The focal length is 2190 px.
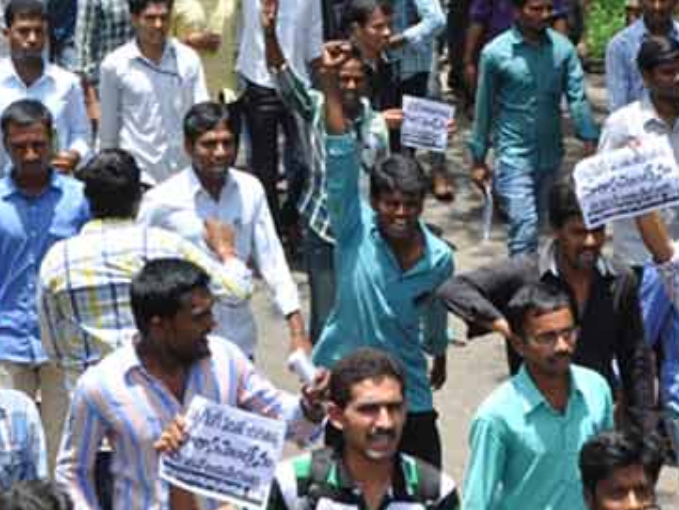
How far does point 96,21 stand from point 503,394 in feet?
17.7

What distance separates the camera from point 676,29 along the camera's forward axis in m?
10.3

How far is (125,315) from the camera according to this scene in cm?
736

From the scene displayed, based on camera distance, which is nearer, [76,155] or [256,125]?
[76,155]

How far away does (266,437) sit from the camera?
5.79 metres

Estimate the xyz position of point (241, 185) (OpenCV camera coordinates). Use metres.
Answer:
(-0.37, -0.26, 8.27)

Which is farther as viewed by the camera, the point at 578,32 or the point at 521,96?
the point at 578,32

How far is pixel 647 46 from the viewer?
29.7 feet

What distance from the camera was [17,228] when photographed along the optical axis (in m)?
7.99

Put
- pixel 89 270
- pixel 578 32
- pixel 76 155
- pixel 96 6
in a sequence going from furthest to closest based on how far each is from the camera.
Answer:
pixel 578 32
pixel 96 6
pixel 76 155
pixel 89 270

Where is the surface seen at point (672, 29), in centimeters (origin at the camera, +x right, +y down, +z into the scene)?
(155, -105, 1022)

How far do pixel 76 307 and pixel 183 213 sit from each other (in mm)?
929

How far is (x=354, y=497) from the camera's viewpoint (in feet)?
19.0

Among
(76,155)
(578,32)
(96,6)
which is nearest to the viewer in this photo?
(76,155)

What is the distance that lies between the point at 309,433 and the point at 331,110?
2280mm

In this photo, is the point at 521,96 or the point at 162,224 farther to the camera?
the point at 521,96

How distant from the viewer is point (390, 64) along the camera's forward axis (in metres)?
12.4

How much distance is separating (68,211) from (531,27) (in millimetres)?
2966

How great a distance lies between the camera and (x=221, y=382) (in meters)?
6.55

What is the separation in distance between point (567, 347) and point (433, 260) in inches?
59.0

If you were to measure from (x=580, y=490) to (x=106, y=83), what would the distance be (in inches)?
168

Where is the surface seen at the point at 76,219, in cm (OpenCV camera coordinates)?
(-97, -13, 805)

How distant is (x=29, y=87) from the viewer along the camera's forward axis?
31.8 feet
